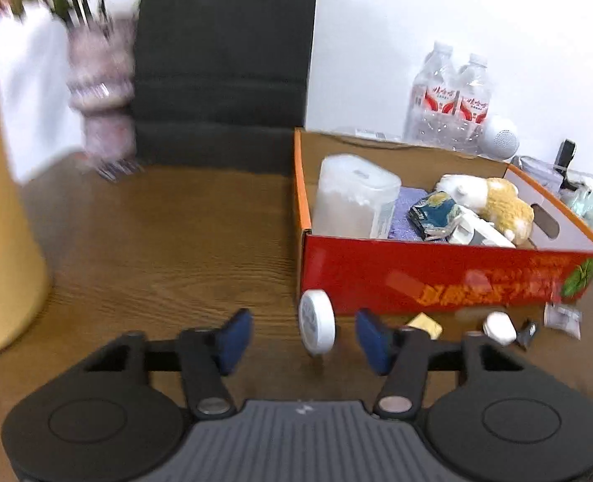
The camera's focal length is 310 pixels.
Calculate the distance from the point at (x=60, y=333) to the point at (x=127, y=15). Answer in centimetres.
42.1 cm
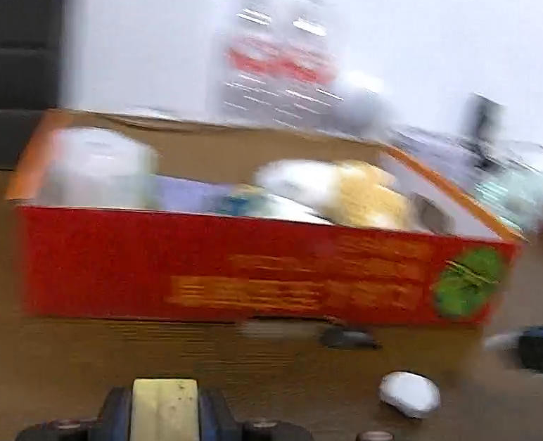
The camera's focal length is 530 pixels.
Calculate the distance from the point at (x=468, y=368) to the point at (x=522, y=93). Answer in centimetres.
58.7 cm
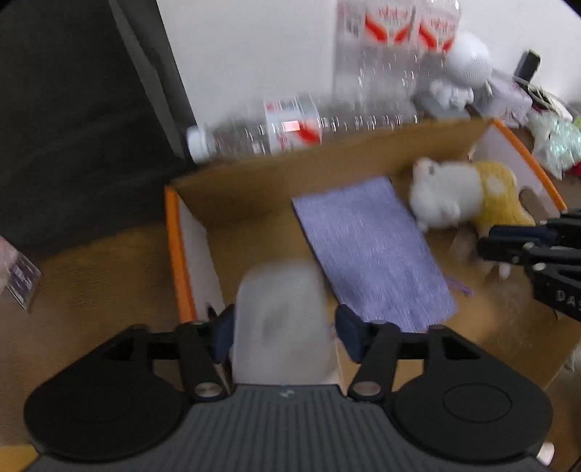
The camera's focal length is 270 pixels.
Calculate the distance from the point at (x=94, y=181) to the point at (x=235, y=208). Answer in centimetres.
12.3 cm
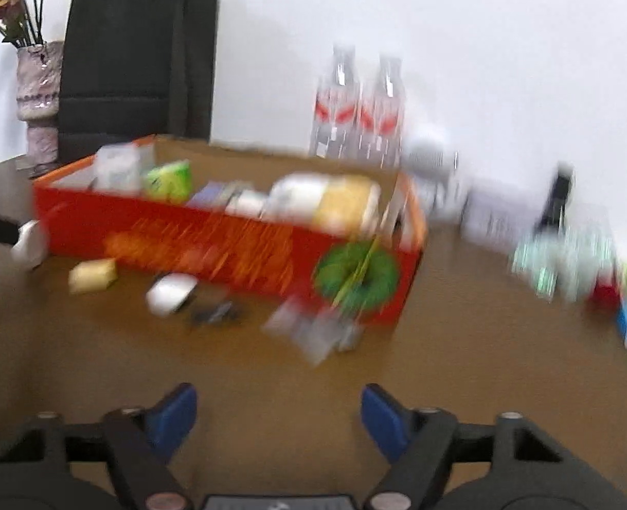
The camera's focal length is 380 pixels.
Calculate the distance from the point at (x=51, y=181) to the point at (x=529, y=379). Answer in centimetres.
43.0 cm
